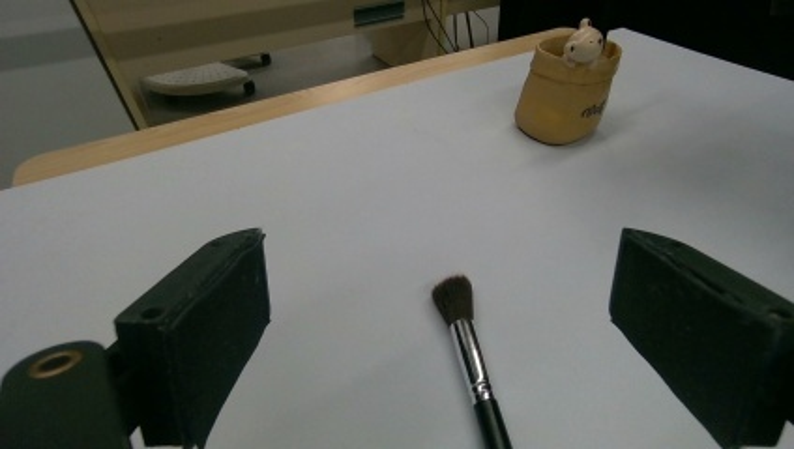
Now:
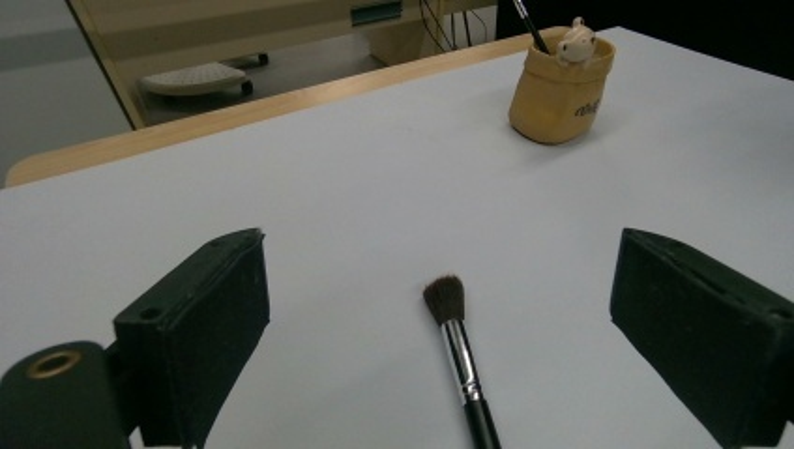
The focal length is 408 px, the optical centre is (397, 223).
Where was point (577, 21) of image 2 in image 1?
[584, 22]
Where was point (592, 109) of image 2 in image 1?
[598, 110]
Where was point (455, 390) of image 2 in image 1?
[465, 389]
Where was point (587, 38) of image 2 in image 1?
[594, 39]
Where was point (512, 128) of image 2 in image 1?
[518, 128]
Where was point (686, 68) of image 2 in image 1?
[691, 69]
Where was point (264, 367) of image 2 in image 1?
[274, 366]
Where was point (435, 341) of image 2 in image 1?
[444, 340]
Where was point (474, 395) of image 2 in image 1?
[484, 395]
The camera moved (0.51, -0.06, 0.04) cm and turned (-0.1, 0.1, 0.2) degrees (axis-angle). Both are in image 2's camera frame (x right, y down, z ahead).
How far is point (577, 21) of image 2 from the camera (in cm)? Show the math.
In image 1: (584, 22)
Lens distortion: small
With the camera's turn undone = (584, 22) rotated by (0.1, -0.1, -0.2) degrees = (583, 21)
Parallax in x = 583 - 577 = 6 px, too small to triangulate
Estimated depth ~ 32.0 cm
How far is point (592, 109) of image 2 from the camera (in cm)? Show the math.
In image 1: (598, 110)
Lens distortion: small
With the camera's turn undone = (598, 110) rotated by (0.1, -0.1, -0.2) degrees = (597, 109)
Parallax in x = 597 - 592 = 5 px, too small to triangulate
Estimated depth ~ 36.9 cm
